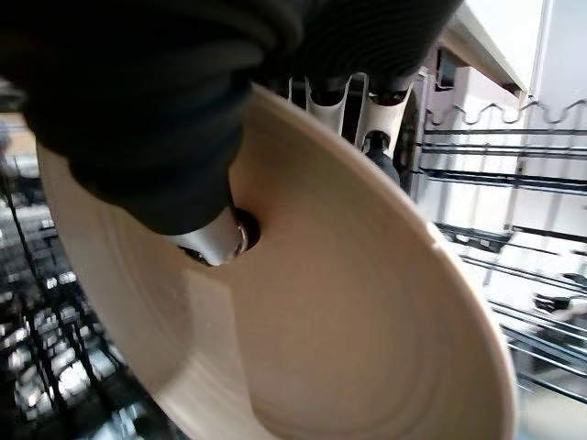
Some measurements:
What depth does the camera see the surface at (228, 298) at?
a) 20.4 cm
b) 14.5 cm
b)

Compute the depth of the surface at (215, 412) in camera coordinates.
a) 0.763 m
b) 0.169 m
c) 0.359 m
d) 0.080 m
b)

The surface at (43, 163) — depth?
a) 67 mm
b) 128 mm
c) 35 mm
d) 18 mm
b)

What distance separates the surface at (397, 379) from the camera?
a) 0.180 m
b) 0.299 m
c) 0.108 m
c)

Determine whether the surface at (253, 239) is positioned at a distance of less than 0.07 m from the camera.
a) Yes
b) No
b)

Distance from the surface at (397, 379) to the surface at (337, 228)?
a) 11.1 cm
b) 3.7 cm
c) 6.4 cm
c)

